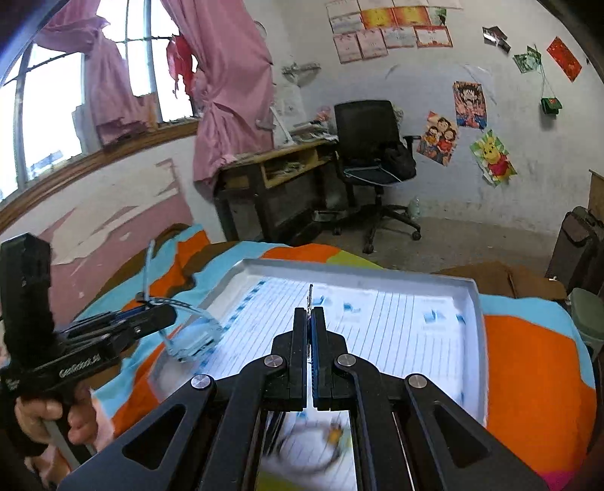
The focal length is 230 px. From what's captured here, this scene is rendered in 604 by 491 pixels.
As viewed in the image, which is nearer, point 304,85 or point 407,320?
point 407,320

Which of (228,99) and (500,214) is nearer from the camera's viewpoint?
(228,99)

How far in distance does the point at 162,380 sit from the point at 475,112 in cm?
202.7

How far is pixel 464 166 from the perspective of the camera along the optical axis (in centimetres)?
135.0

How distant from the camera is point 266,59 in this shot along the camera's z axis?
1.144 meters

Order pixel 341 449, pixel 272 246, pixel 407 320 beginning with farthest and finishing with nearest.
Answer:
pixel 272 246 → pixel 407 320 → pixel 341 449

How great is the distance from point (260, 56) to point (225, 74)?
0.333m

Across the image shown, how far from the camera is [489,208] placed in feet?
4.513

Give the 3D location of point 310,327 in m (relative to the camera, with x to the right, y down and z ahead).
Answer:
(0.003, 0.034, 0.104)

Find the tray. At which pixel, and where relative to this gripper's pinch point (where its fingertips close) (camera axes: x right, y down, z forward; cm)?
[474,321], offset (18.6, 3.7, 6.6)

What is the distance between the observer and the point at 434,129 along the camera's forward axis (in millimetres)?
1344

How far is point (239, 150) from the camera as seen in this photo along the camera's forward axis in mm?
1252

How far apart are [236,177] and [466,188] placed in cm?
164.4

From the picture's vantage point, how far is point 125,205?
0.758m

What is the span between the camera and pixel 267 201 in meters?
1.016

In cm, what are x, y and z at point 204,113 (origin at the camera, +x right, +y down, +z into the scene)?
(-53.9, -76.6, 101.1)

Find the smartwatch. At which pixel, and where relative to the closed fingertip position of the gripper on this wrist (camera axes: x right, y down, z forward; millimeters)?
(189,336), offset (-108, 40, 58)

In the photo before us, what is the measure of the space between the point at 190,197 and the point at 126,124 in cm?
51.3

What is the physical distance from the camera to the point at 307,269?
1.060 ft
